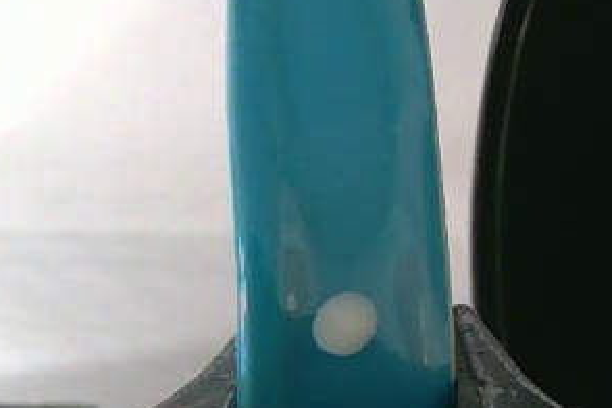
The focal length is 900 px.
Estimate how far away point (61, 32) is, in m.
0.495
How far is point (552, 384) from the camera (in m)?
0.333
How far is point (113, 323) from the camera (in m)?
0.770
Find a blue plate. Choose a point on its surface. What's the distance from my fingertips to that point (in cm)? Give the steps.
Where the fingertips would meet: at (370, 318), depth ≈ 14.9 cm
Blue plate: at (346, 338), depth ≈ 10.2 cm
Ahead = object depth - fingertip depth = 10.2 - 14.9 = -4.7 cm
Right of the fingertips ≈ -0.1 cm
Down from the fingertips ≈ -0.4 cm
Total distance = sqrt(ahead^2 + right^2 + down^2) = sqrt((-4.7)^2 + (-0.1)^2 + (-0.4)^2) = 4.7 cm
